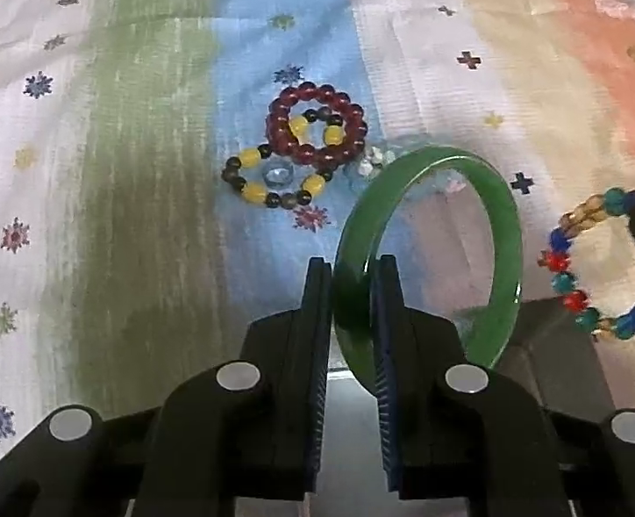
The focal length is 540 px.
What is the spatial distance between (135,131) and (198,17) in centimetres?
12.0

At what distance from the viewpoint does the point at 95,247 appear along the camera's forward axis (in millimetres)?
300

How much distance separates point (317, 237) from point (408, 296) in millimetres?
63

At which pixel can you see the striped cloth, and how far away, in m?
(131, 58), 0.364 m

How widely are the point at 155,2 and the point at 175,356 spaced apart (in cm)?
29.2

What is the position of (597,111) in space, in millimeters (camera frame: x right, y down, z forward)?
(224, -110, 376)

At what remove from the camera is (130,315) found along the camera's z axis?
0.934 feet

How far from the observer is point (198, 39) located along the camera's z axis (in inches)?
14.91

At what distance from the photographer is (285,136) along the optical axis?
0.348 meters

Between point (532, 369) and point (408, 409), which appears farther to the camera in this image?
point (532, 369)

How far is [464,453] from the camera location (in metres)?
0.073

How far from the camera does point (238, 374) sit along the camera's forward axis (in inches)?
3.30

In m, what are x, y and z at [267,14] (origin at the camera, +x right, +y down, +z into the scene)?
(-0.042, -0.192, 0.397)

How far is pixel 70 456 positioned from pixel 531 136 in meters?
0.367

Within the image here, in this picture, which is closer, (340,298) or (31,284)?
(340,298)

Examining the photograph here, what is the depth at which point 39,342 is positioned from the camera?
27.0cm

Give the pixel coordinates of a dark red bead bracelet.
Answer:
(317, 128)

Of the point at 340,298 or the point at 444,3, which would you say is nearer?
the point at 340,298

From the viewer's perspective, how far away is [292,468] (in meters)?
0.071

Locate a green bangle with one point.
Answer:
(503, 233)
